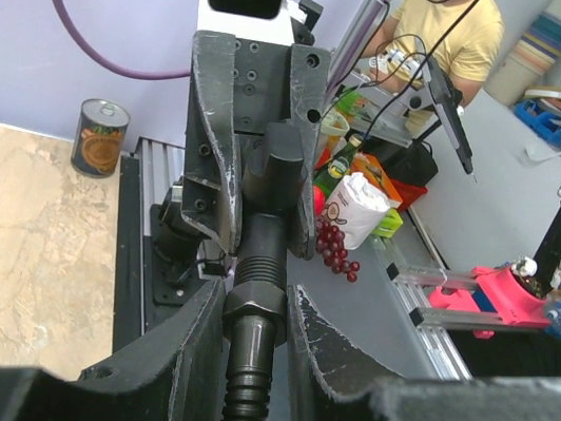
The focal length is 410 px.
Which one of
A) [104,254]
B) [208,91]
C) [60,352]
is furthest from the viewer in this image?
[104,254]

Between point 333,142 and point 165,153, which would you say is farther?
point 333,142

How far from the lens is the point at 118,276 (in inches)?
22.46

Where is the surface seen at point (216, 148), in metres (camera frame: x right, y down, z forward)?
(-0.029, -0.028, 0.185)

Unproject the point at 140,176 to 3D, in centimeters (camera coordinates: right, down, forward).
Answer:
(-25.5, -6.1, 75.0)

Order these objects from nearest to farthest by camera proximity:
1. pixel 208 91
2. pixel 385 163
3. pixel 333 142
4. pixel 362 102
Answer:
pixel 208 91, pixel 333 142, pixel 362 102, pixel 385 163

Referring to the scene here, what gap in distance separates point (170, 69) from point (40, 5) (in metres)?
0.21

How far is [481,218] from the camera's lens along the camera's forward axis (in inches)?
97.89

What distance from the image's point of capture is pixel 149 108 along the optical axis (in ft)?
2.55

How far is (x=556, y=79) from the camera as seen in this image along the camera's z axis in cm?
252.7

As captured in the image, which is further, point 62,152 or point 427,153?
point 427,153

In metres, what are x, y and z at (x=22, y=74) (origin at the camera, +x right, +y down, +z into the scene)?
(-0.430, -0.227, 0.680)

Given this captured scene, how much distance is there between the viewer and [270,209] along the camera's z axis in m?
0.16

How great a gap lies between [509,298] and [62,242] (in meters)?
0.90

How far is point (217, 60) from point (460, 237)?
266.2 centimetres

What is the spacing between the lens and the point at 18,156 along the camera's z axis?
0.64 m

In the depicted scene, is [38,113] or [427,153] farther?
[427,153]

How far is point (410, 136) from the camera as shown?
5.045 feet

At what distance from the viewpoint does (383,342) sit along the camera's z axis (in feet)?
2.33

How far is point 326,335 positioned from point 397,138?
4.911ft

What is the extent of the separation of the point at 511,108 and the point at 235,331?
9.500 ft

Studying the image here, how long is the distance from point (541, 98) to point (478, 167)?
0.52 meters

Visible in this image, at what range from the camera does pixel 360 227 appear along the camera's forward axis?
2.716 feet
